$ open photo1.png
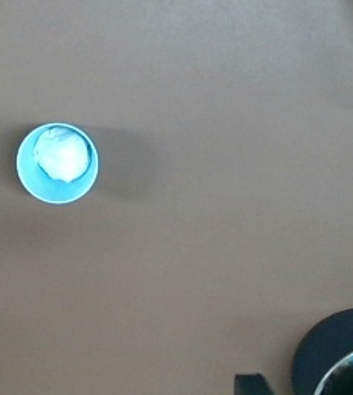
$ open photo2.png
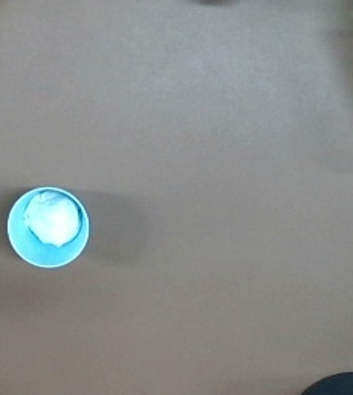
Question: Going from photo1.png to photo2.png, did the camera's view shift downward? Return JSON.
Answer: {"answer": "no"}

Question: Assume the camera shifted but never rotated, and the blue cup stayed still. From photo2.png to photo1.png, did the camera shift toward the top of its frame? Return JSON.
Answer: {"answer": "no"}

